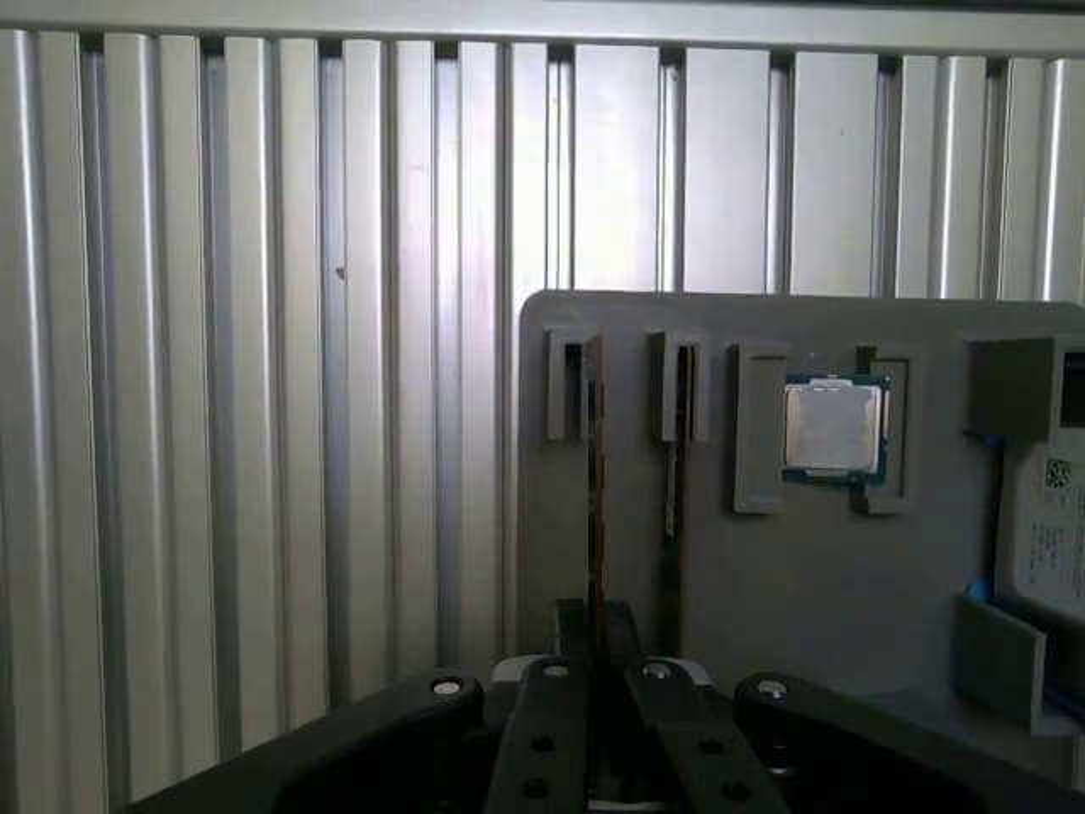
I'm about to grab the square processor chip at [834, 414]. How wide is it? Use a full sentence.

The square processor chip at [834, 414] measures 3.3 centimetres across.

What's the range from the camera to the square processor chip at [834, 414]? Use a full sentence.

The camera sees the square processor chip at [834, 414] at a depth of 22.5 centimetres.

